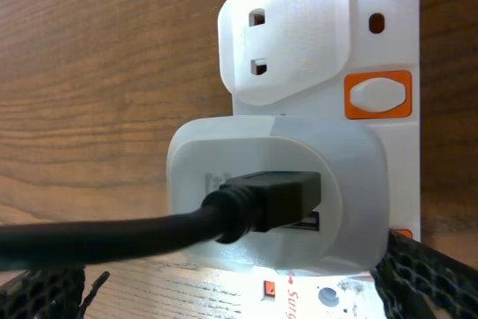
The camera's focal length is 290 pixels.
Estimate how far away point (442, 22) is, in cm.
10.6
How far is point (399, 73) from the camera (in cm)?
9.4
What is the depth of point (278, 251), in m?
0.080
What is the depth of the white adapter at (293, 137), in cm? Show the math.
Actual span: about 8.3 cm
Opposite edges: (173, 137), (418, 137)
Span in pixels = 418 - 173 = 245 px
Depth = focal length * actual span / span in pixels = 290 * 8.3 / 245 = 9.8 cm
